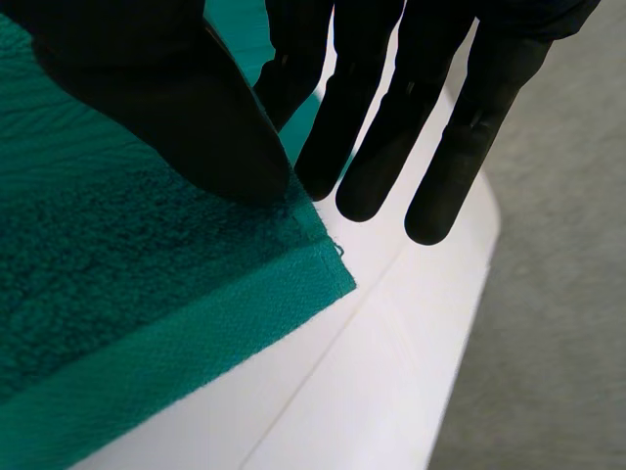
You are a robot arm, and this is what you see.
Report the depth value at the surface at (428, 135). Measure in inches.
18.7 in.
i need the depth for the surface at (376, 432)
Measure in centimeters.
24.8 cm.
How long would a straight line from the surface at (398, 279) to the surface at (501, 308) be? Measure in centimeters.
49.9 cm.
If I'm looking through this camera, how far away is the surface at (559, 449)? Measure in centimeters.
77.7 cm.
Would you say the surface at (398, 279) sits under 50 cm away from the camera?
Yes.
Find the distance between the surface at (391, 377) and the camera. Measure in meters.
0.275 m.
